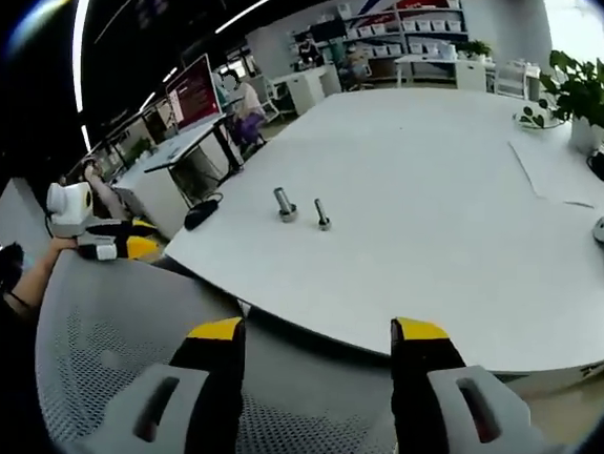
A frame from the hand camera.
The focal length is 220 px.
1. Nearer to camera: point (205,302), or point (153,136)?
Going with point (205,302).
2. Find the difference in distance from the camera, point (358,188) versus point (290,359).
Depth difference is 0.184 meters.
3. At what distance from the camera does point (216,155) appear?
I'd say 2.230 meters.
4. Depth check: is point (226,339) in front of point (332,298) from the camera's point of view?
yes
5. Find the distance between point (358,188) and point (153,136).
It's about 5.748 meters.
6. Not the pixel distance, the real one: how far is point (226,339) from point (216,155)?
2.477 meters
